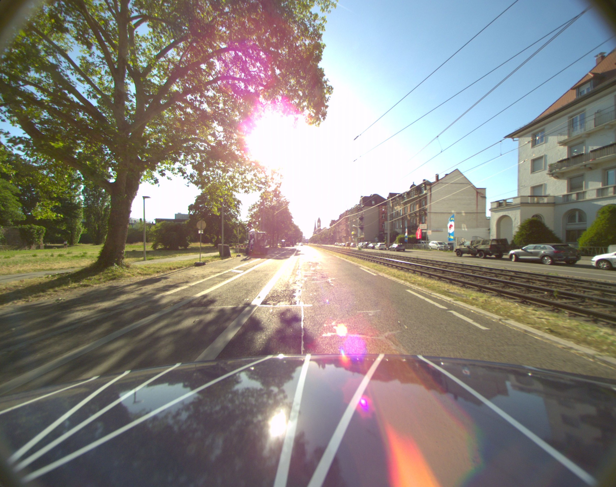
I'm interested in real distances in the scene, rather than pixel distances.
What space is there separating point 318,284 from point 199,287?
460 centimetres

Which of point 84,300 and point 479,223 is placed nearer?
point 84,300

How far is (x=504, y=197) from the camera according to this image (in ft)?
87.0

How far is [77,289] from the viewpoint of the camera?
22.8ft

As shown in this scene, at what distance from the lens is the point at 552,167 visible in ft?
79.3

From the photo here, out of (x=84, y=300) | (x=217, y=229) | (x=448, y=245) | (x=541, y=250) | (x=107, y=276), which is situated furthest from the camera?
(x=217, y=229)

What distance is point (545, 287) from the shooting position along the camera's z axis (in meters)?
7.57

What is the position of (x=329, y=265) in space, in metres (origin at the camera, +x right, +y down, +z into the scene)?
(1.37, 1.31, 14.82)

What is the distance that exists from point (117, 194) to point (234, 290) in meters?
6.16

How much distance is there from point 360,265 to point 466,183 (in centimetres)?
5148

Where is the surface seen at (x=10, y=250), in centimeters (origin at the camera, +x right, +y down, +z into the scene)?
(-3953, 55, 2864)

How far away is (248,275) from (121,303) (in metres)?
5.93

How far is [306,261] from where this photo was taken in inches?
711

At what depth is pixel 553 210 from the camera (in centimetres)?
2475

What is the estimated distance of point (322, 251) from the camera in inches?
1212

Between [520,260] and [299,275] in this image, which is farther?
[520,260]

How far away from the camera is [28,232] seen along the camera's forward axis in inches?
1219

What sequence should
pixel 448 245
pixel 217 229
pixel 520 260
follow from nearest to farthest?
pixel 520 260 → pixel 448 245 → pixel 217 229

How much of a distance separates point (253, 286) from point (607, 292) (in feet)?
39.0

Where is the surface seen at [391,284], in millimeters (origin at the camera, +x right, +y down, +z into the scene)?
(3104, 1436, 8181)

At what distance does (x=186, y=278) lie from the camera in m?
10.1

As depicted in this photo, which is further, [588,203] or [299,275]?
[588,203]

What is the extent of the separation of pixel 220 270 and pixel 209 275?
1.82m
